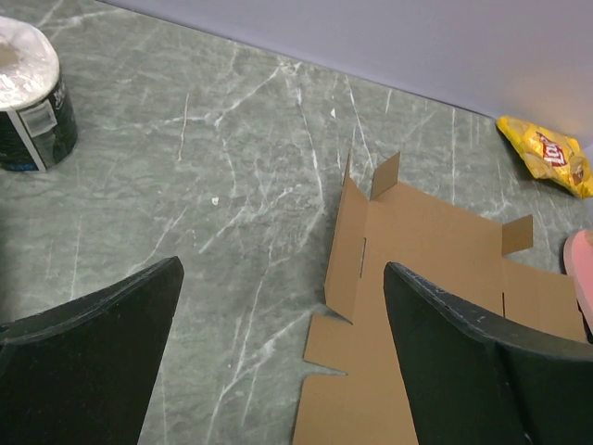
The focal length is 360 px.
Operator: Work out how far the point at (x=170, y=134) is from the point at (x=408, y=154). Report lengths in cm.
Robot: About 37.9 cm
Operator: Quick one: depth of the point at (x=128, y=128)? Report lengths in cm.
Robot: About 43.3 cm
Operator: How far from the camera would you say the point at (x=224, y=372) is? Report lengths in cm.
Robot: About 37.6 cm
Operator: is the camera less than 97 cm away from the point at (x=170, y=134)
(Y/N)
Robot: Y
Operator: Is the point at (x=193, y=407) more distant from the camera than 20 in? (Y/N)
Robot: N
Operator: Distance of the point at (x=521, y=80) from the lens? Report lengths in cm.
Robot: About 66.4 cm
